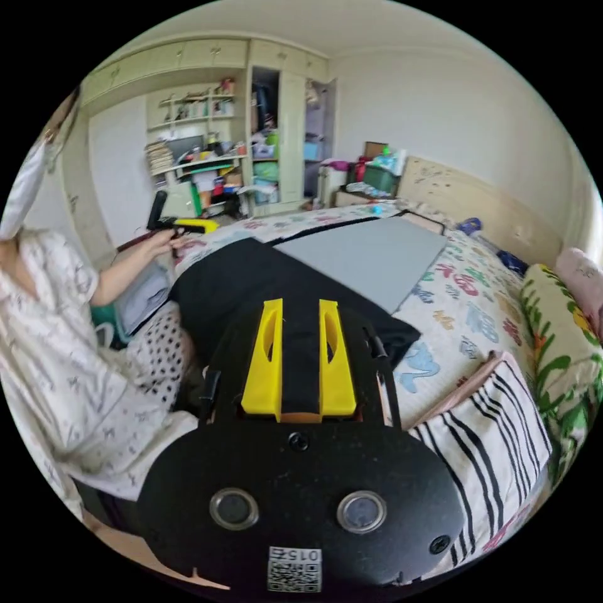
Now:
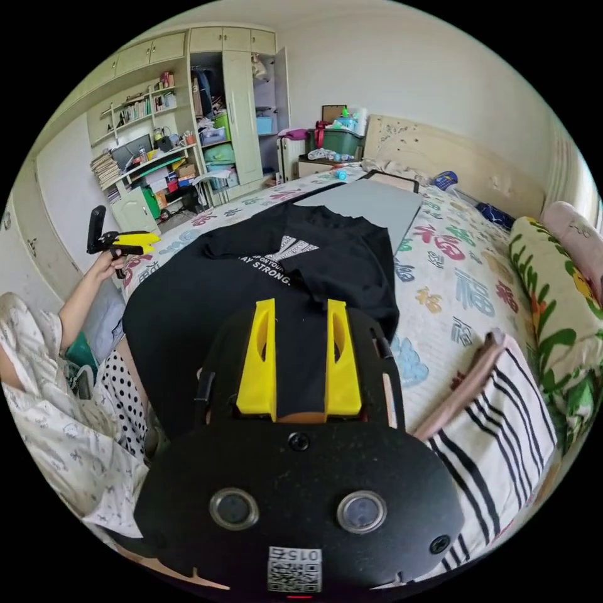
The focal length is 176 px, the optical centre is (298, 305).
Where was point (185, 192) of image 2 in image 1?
[229, 198]
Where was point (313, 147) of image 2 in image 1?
[353, 180]
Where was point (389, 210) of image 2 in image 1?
[417, 246]
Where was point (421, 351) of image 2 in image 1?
[434, 354]
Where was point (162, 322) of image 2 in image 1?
[217, 295]
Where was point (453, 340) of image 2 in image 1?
[461, 352]
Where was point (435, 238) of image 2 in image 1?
[454, 275]
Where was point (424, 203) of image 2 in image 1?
[448, 245]
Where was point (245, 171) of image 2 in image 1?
[287, 191]
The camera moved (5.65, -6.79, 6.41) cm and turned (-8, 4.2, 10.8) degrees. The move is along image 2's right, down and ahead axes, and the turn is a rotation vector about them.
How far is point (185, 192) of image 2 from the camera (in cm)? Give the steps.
In image 1: (229, 198)
Lens distortion: too large to triangulate
Estimated depth ≈ 162.2 cm
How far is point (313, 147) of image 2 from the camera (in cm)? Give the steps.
In image 1: (353, 180)
Lens distortion: too large to triangulate
Estimated depth ≈ 141.3 cm
